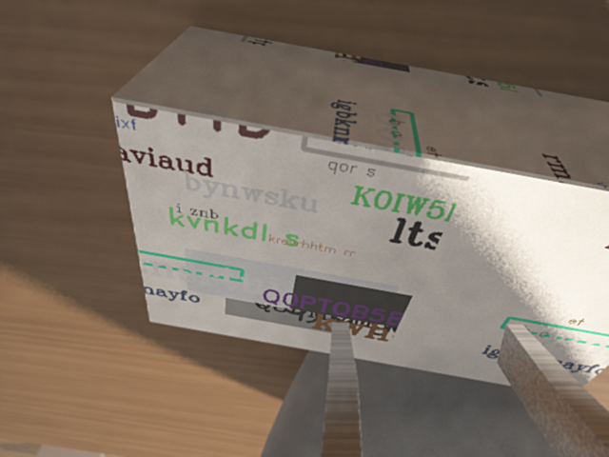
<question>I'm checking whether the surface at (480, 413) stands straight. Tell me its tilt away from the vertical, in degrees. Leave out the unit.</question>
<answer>11</answer>
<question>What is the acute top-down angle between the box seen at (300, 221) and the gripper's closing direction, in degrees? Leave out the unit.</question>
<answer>7</answer>
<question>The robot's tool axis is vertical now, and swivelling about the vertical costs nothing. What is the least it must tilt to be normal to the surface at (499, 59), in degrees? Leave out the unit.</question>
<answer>0</answer>
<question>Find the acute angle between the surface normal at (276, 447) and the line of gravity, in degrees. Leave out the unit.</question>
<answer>79</answer>
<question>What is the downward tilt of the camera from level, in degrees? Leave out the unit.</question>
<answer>49</answer>
